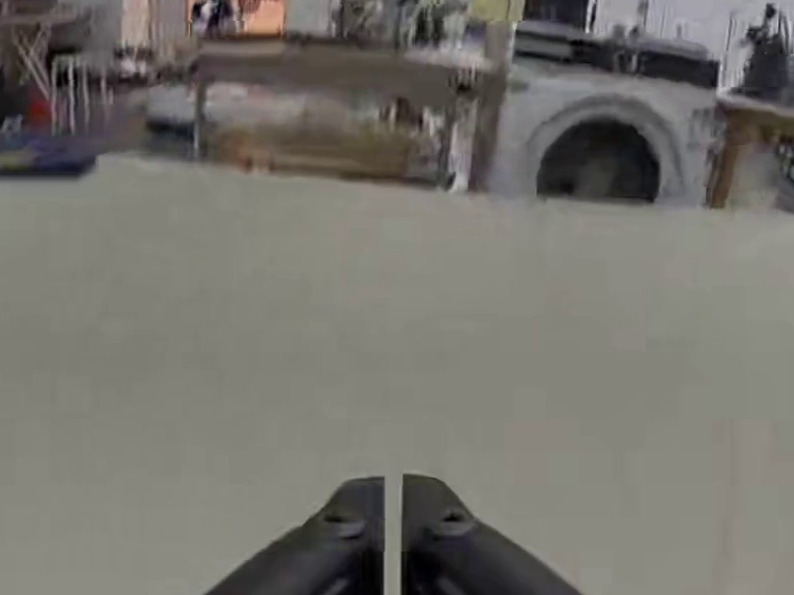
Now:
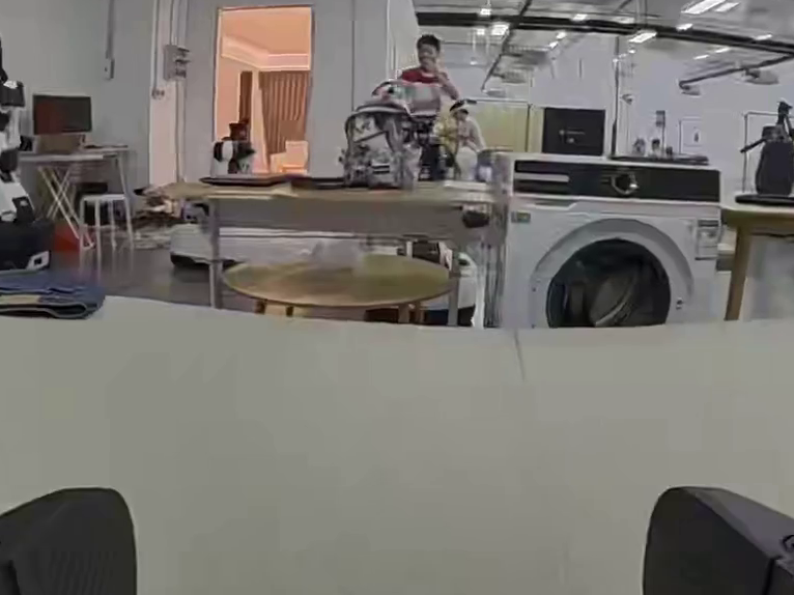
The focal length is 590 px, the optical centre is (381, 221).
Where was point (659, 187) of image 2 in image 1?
[658, 71]
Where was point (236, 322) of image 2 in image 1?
[234, 179]
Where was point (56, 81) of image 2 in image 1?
out of view
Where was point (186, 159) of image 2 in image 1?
[159, 19]
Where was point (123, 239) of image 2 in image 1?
[98, 102]
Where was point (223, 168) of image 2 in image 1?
[202, 28]
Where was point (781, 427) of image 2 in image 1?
[780, 316]
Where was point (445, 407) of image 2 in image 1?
[459, 270]
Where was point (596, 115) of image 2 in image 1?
out of view
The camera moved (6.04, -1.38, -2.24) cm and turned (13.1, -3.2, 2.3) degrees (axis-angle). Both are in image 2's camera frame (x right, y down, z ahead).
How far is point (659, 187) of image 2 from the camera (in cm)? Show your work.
In image 1: (658, 71)
Lens distortion: too large to triangulate
Depth: about 142.3 cm
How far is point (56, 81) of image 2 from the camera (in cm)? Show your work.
In image 1: out of view, so can't triangulate
Depth: about 527.6 cm
